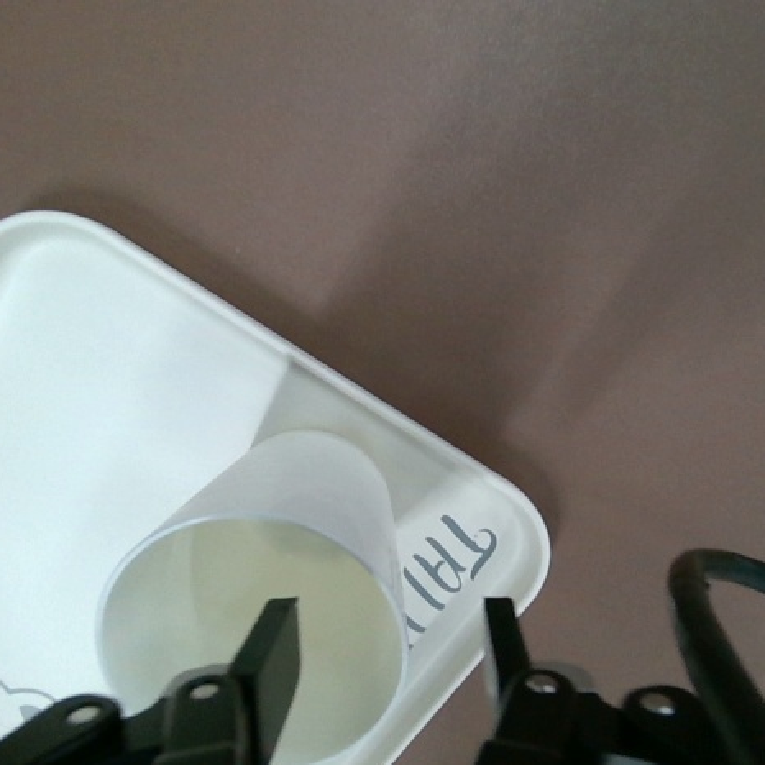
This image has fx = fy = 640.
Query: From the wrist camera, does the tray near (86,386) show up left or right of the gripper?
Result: left
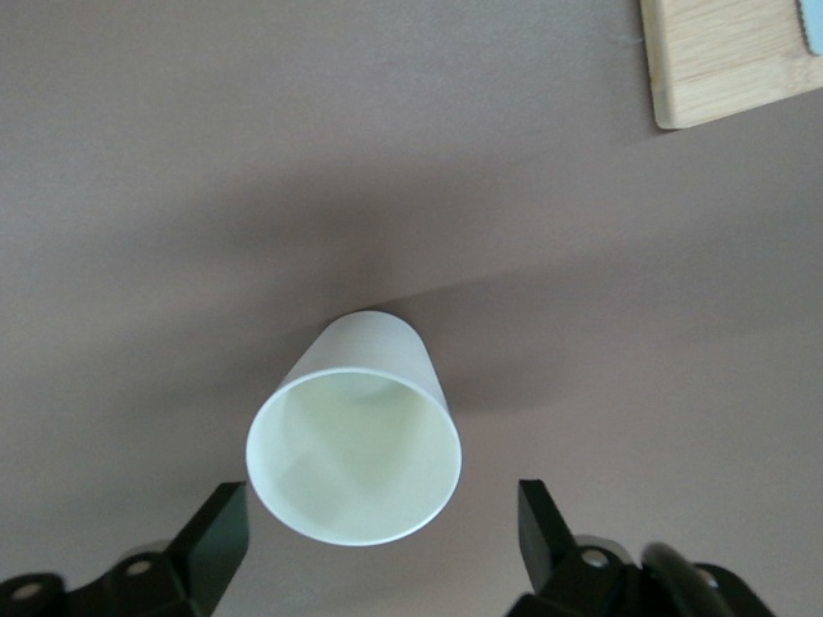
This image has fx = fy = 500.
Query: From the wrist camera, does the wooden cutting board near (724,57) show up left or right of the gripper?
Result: right
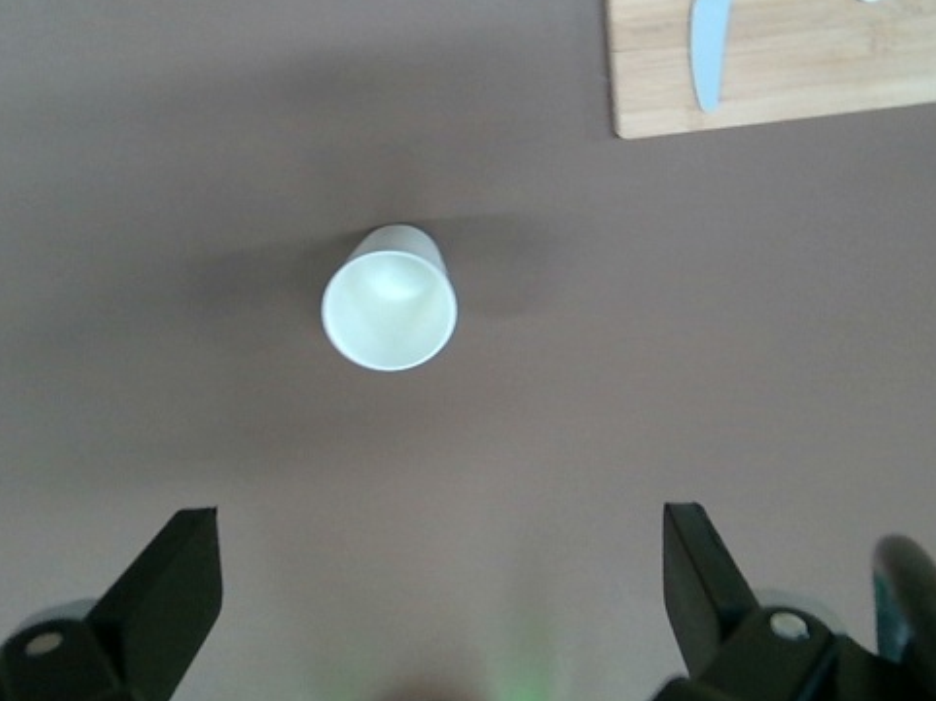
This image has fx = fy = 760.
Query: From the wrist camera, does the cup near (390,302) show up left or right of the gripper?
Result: left
